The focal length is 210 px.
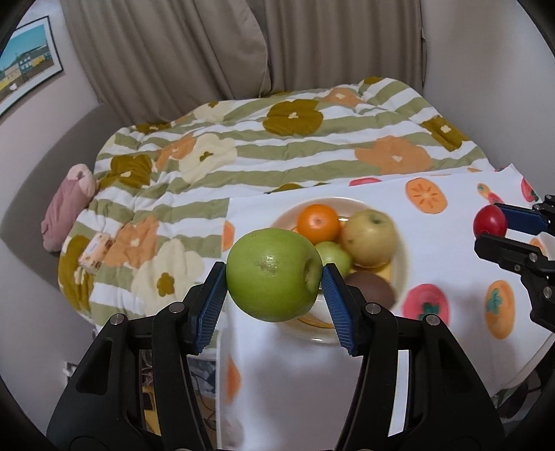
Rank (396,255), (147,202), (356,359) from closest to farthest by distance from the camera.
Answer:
(356,359) → (396,255) → (147,202)

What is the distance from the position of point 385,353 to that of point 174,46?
4.478 ft

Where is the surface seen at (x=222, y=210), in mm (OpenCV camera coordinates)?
(-159, -9, 637)

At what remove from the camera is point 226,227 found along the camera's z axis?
34.3cm

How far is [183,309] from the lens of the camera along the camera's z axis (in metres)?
0.073

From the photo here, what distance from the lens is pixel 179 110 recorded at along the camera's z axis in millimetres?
1194

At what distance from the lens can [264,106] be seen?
94.3cm

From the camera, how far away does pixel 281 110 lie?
35.04 inches

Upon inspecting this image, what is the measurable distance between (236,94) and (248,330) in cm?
119.1

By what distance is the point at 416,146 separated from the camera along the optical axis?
2.049 feet

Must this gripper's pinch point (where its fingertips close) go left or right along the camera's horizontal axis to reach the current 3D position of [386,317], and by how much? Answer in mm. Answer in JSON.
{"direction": "right", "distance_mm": 43}

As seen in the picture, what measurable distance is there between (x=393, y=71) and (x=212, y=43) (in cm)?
111.7

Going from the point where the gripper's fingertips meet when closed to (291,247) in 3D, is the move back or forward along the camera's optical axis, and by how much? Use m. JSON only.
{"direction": "back", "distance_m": 0.029}

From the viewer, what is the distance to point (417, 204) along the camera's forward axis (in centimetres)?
29.9

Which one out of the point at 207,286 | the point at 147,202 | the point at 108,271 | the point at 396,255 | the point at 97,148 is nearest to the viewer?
the point at 207,286

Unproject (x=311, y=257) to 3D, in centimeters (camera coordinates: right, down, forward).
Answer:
(1.9, 2.3, 10.8)

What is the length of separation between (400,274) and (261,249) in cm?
20.7

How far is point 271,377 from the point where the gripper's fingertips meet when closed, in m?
0.165

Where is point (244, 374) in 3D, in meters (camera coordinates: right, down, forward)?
(-0.037, 0.190, 0.196)

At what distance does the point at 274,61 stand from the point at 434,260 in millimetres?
1151

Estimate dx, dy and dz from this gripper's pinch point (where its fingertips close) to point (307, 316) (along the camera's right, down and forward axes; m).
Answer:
(0.038, 0.086, 0.097)

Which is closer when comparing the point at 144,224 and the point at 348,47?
the point at 144,224

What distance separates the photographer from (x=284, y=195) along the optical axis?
1.237 feet

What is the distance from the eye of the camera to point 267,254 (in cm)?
9.8

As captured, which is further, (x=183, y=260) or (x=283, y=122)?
(x=283, y=122)

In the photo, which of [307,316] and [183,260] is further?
[183,260]

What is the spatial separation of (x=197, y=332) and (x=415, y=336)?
8.3cm
